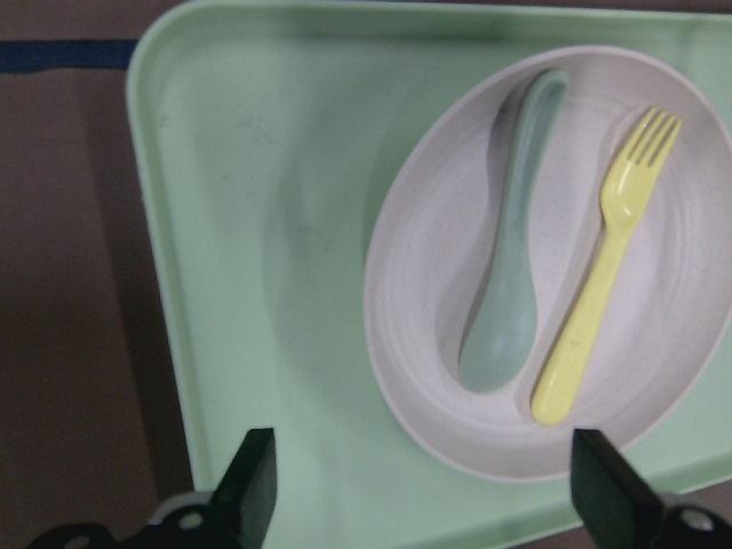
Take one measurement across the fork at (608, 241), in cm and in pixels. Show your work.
Actual span ≈ 15.9 cm
Opposite edges: (538, 421), (660, 108)
Span in the image = √((660 − 538)² + (421 − 108)²) = 336 px
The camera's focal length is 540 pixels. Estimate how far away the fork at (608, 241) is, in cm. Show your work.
Distance from the camera = focal length × actual span / span in the image = 540 × 15.9 / 336 = 25.6 cm
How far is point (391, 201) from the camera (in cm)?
20.8
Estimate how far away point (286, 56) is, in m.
0.193
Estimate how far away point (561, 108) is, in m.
0.232
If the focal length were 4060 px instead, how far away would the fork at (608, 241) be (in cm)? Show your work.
Distance from the camera = focal length × actual span / span in the image = 4060 × 15.9 / 336 = 192.1 cm
